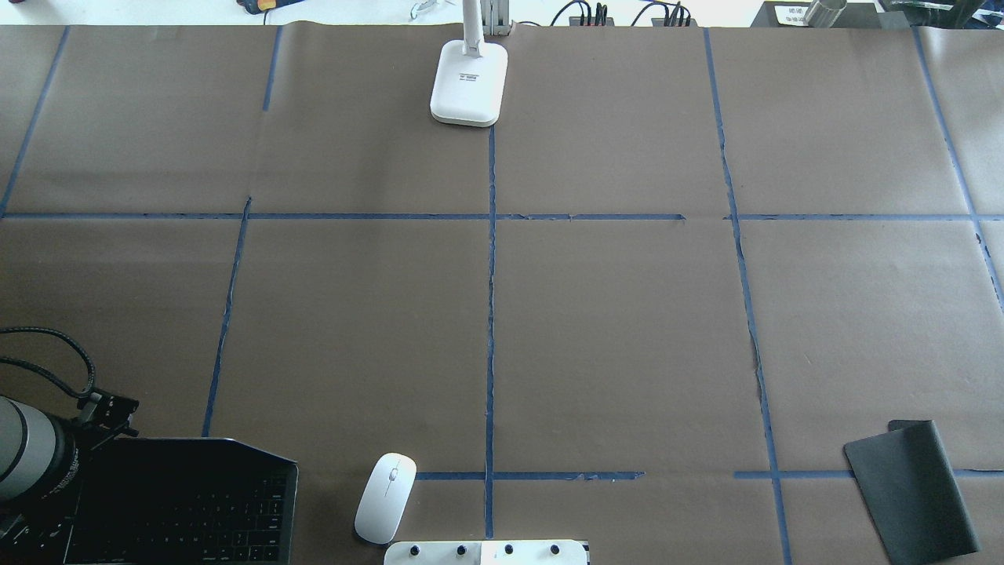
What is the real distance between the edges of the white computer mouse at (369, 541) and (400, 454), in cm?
11.7
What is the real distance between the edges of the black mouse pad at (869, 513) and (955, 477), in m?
0.126
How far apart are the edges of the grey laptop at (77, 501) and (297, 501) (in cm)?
29.5
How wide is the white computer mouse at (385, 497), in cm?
5.8
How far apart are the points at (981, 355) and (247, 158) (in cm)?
119.9
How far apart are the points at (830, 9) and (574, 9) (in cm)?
50.1
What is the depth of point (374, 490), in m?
0.725
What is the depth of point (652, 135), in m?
0.950
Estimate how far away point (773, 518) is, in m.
0.737
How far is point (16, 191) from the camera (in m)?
0.897
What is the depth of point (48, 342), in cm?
81.5
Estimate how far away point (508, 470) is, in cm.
75.9
